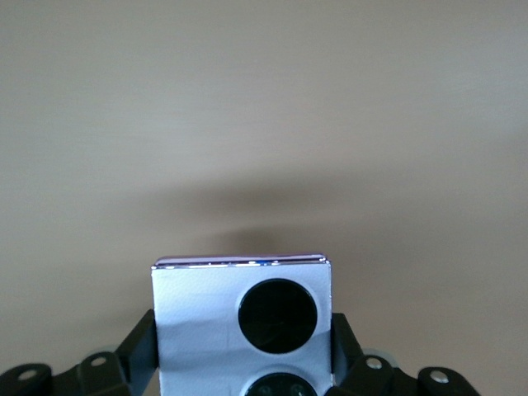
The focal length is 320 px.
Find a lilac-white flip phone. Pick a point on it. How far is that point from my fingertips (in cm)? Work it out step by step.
Where the fingertips would meet: at (246, 322), depth ≈ 16.4 cm
Lilac-white flip phone: at (242, 322), depth ≈ 14.0 cm
Ahead = object depth − fingertip depth = 14.0 − 16.4 = -2.4 cm
Right of the fingertips ≈ 0.0 cm
Down from the fingertips ≈ -1.0 cm
Straight-line distance = √(ahead² + right² + down²) = √((-2.4)² + 0.0² + (-1.0)²) = 2.6 cm
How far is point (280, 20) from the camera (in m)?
0.236
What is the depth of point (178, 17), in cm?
22.8
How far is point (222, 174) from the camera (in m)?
0.248
